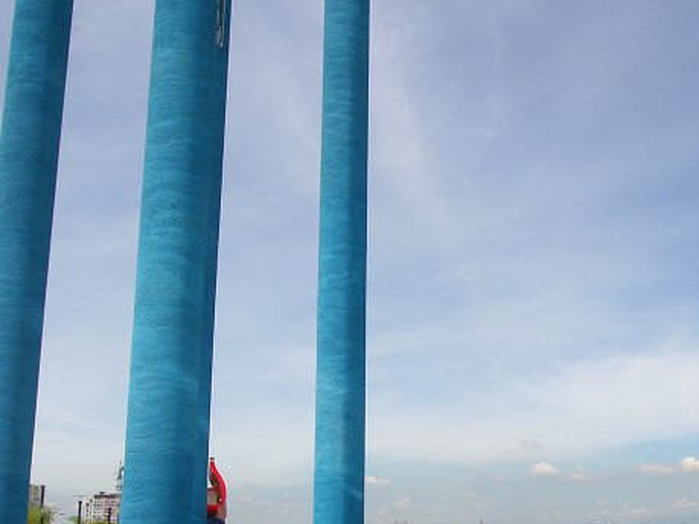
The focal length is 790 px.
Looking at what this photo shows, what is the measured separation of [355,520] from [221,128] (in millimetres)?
13316

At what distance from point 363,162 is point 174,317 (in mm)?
9438

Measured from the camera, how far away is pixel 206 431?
25594 millimetres

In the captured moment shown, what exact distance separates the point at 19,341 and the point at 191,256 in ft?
22.6

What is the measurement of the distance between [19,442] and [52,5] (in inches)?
472

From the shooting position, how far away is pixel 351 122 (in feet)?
82.3

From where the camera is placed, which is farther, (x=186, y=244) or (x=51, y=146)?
(x=51, y=146)

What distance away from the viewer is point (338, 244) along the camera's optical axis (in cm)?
2400

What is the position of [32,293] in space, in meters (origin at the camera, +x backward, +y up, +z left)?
(-22.81, -1.04, 7.96)

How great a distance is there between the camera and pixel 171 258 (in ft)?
58.5

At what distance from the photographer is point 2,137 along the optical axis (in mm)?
24011

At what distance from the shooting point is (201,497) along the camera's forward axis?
23.7 m

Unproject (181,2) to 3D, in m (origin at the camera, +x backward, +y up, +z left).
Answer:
(-19.93, 5.62, 3.48)

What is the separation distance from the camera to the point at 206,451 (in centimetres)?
2537

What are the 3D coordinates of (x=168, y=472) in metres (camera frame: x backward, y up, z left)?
(-16.69, -4.38, 3.57)

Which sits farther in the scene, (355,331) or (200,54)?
(355,331)

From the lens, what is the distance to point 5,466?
70.1 feet

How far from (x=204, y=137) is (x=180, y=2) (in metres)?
3.19

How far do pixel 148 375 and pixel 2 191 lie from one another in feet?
29.5

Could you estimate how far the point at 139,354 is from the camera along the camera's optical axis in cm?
1742

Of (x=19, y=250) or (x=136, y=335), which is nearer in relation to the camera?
(x=136, y=335)
